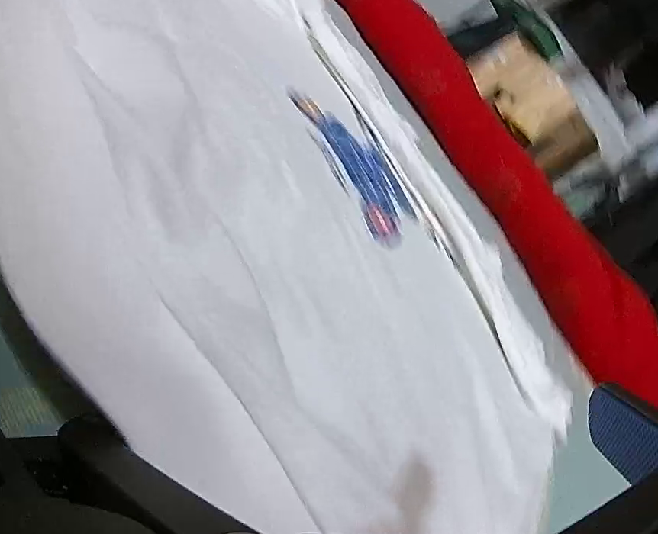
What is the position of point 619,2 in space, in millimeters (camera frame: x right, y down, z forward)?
(1313, -1241, 2190)

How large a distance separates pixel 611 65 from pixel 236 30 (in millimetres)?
2511

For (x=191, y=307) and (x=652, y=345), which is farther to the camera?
(x=652, y=345)

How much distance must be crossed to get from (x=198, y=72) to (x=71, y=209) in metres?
0.112

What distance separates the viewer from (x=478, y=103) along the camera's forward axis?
816mm

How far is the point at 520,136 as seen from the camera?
1825 mm

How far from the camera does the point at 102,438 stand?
86 millimetres

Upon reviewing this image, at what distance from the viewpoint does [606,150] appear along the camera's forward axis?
7.193ft

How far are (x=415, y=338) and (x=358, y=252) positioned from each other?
0.155 ft

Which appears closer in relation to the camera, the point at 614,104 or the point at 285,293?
the point at 285,293

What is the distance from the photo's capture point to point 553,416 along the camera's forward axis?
0.373m

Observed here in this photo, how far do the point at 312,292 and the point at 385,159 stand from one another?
0.210m

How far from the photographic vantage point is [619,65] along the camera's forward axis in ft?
7.377

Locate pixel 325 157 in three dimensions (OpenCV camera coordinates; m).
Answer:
(-0.002, -0.055, 0.286)

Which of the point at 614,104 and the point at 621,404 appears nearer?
the point at 621,404

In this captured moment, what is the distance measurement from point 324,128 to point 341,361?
16.4 centimetres

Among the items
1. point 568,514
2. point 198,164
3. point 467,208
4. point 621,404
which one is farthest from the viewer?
point 467,208

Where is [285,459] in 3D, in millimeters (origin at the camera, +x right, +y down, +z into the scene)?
(-12, 48, 138)

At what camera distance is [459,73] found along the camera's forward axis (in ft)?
2.703

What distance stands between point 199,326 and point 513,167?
2.439 ft

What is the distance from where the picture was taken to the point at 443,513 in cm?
18.7

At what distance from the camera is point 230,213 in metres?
0.181

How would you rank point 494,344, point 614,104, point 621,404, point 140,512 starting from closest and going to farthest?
point 140,512, point 621,404, point 494,344, point 614,104
